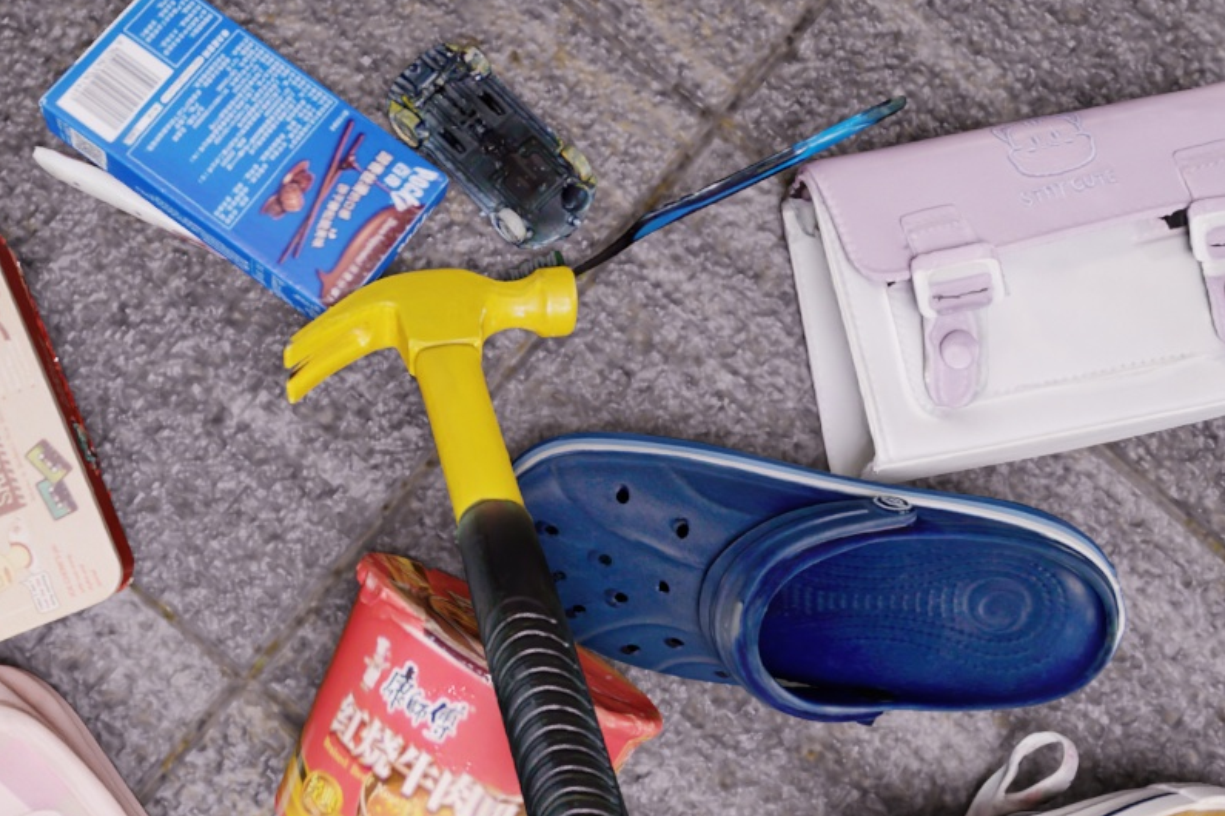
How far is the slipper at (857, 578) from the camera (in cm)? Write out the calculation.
Edges: (528, 512), (1124, 624)
Physical size across the line of sight ≈ 24.3 cm
Size in the image = √((1124 - 528)² + (624 - 512)²) = 606 px
Focal length ≈ 1410 px
Distance from the camera = focal length × physical size / size in the image = 1410 × 24.3 / 606 = 56.5 cm
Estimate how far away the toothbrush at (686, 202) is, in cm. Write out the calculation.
Edges: (510, 278), (905, 98)
Physical size across the line of sight ≈ 18.7 cm
Size in the image = √((905 - 510)² + (278 - 98)²) = 434 px
Distance from the camera = focal length × physical size / size in the image = 1410 × 18.7 / 434 = 60.8 cm
